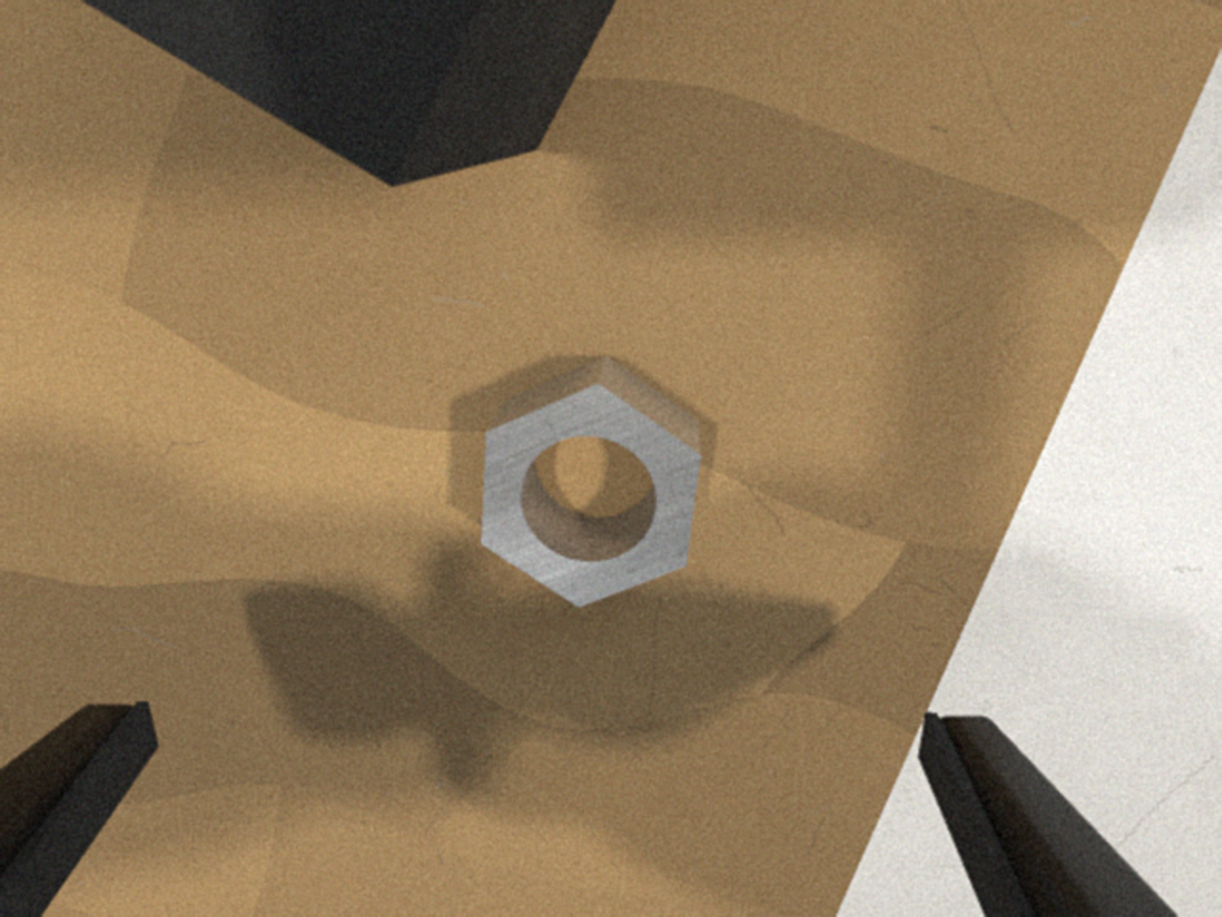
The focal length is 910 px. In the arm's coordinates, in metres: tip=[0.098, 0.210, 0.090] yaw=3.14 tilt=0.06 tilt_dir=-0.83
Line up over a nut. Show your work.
Nut: at (568, 535)
Spot straight below the gripper: (561, 608)
Offset right in the image: about 0.002 m
Offset up in the image: about 0.015 m
Image right, in the arm's axes = (cos(yaw), sin(yaw)) = (cos(3.14), sin(3.14)) = (-1.000, 0.002)
Image up, in the arm's axes = (-sin(yaw), cos(yaw)) = (-0.002, -1.000)
Move = offset right * image right + offset up * image up = 0.002 * (-1.000, 0.002) + 0.015 * (-0.002, -1.000) = (-0.002, -0.015) m
New position = tip + move = (0.098, 0.210) + (-0.002, -0.015) = (0.096, 0.195) m
Distance to move = sqrt((-0.002)^2 + (-0.015)^2) = 0.015 m
Lined up to begin with (within 0.02 m)? 0.015 < 0.02, so yes
